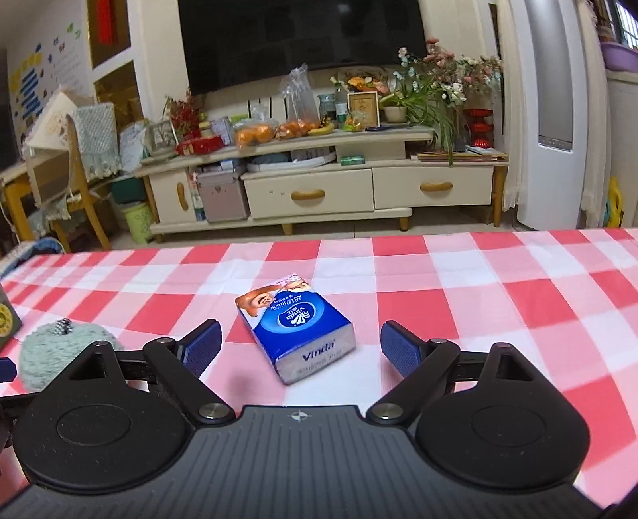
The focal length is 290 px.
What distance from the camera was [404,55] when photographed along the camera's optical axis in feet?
3.320

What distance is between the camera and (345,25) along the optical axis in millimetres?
1028

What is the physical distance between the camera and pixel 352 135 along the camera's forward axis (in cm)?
105.8

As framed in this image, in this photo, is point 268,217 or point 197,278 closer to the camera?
point 197,278

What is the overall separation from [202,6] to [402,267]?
1.585 m

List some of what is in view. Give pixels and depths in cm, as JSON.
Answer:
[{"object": "cream TV cabinet", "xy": [319, 191], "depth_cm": 116.1}, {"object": "tissue pack", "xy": [297, 327], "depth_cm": 16.6}]

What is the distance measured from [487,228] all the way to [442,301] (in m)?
1.137

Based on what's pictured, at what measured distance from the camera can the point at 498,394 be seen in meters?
0.052

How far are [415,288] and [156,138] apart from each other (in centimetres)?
152.9

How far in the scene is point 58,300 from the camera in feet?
0.913

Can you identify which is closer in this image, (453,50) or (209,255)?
(209,255)

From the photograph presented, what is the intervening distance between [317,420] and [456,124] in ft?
4.211

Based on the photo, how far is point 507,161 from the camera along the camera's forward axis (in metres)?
0.952

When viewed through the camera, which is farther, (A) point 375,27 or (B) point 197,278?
(A) point 375,27

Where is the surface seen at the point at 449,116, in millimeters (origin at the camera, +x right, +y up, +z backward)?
(600, 550, -1016)

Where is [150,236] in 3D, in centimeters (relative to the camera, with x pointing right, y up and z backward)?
(-85.0, 8.6, -153.6)

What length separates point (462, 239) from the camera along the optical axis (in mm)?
268

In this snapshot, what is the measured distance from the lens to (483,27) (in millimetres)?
901
